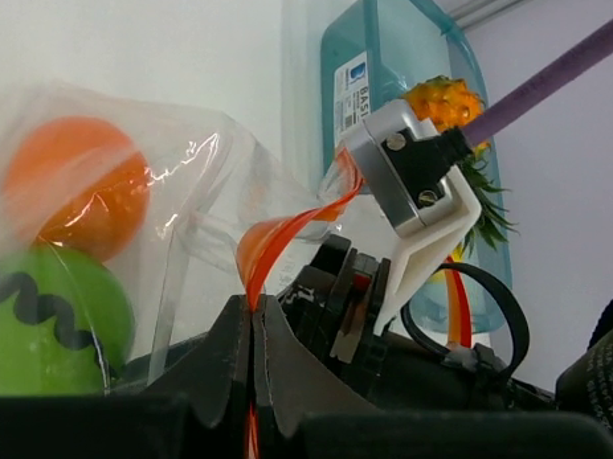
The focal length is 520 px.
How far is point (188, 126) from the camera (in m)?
0.399
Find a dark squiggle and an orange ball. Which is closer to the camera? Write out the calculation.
Dark squiggle: at (54, 304), depth ≈ 25.3 cm
Orange ball: at (78, 169), depth ≈ 31.2 cm
Depths: 25.3 < 31.2
Closer: dark squiggle
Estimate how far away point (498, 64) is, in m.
0.784
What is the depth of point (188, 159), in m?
0.392
